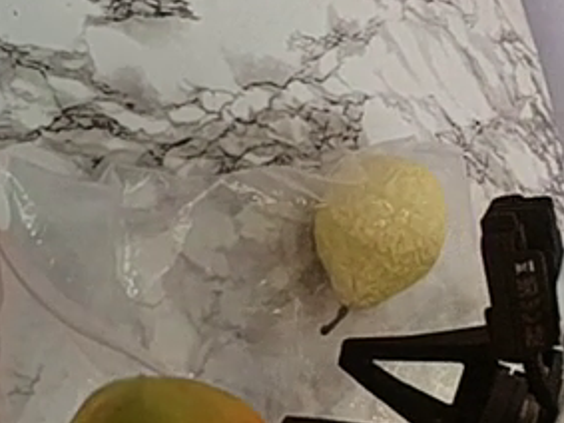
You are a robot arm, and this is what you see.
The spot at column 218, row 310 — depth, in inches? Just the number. 12.5
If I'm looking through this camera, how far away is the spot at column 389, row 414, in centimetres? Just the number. 39.1
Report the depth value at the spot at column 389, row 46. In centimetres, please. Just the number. 50.3
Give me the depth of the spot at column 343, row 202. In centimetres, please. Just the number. 34.9
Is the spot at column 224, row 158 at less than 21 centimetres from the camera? no
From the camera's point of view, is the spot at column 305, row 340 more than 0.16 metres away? yes
